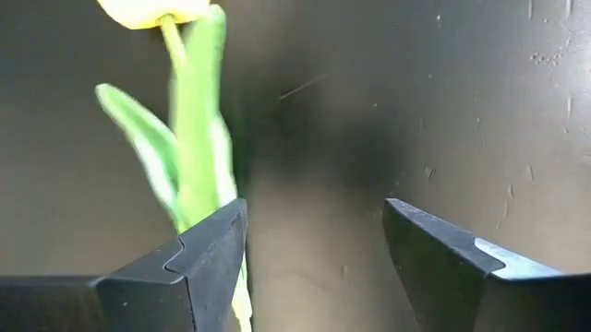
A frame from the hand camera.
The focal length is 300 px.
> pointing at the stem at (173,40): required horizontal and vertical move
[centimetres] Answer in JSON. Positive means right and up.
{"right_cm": -5.8, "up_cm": 6.0}
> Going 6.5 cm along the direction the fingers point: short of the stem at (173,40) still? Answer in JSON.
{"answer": false}
